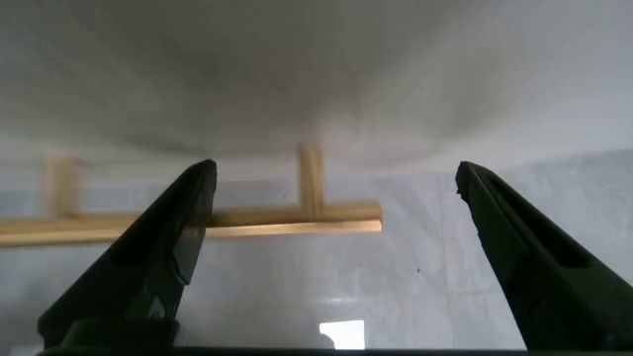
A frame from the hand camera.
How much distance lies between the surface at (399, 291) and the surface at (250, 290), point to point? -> 10.4 inches
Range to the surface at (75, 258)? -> 21.4 inches
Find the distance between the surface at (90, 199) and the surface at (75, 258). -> 4.0 inches
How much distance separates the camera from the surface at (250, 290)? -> 22.1 inches
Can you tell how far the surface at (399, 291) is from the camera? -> 23.1 inches
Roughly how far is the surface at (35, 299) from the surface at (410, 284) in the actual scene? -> 25.1 inches
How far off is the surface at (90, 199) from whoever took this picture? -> 21.8 inches
